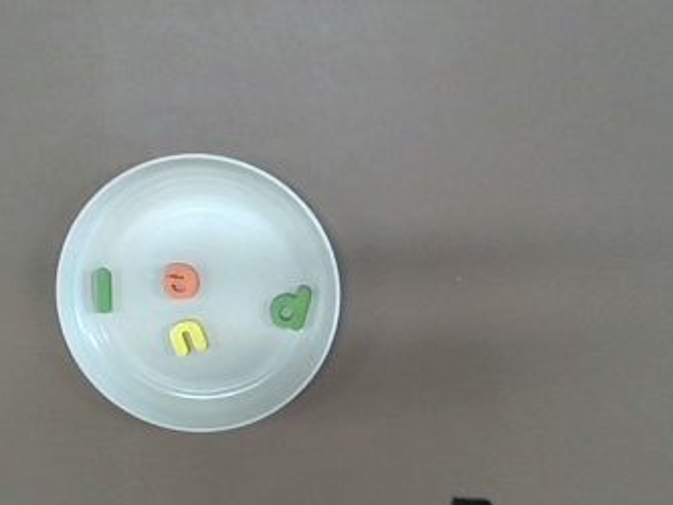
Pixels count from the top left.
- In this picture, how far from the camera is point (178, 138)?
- 549 millimetres
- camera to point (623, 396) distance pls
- 591 millimetres
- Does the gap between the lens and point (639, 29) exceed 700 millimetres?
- no
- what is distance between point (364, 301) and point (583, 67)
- 224 millimetres
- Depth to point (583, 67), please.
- 554 millimetres
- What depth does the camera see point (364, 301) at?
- 572 millimetres
